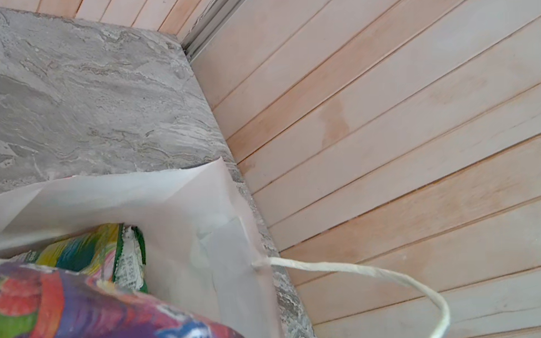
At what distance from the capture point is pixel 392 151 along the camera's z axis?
0.659m

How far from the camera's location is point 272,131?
0.757m

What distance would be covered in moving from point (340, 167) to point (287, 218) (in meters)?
0.140

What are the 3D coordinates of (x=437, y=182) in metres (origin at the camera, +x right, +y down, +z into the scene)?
(0.233, 0.018, 0.638)

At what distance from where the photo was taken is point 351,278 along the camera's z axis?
2.357 feet

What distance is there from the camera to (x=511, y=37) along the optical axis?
57.2 cm

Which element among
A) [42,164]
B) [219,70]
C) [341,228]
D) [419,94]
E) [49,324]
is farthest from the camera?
[219,70]

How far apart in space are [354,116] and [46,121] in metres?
0.488

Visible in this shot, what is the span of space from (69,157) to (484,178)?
569 millimetres

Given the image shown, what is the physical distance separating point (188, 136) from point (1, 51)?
319 millimetres

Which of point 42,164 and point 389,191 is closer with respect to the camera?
point 42,164

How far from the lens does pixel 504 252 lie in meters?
0.610

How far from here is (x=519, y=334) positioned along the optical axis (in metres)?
0.617

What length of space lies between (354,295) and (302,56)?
405 mm

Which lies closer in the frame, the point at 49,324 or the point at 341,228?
the point at 49,324

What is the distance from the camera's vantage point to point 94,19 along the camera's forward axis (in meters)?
0.592

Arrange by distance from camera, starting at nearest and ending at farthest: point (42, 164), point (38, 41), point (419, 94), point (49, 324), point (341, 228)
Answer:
point (49, 324) < point (42, 164) < point (38, 41) < point (419, 94) < point (341, 228)

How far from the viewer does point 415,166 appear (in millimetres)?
648

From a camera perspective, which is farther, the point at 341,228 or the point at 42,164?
the point at 341,228

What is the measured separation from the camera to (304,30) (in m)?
0.697

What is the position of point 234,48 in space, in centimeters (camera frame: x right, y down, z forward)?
(-8.0, -23.2, 77.0)

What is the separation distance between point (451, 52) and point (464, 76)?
37mm

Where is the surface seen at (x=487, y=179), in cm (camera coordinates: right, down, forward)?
(28.1, 1.2, 60.7)
